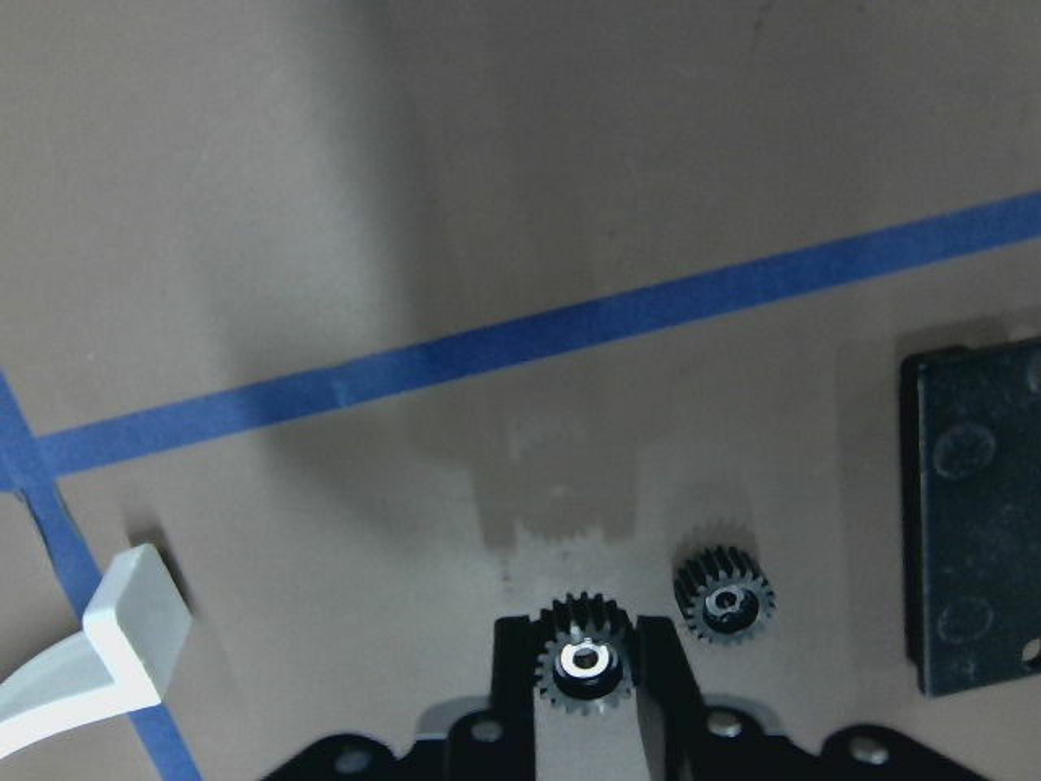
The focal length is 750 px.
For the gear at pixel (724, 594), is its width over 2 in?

No.

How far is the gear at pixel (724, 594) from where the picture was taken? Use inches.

It's roughly 7.0 in from the lens.

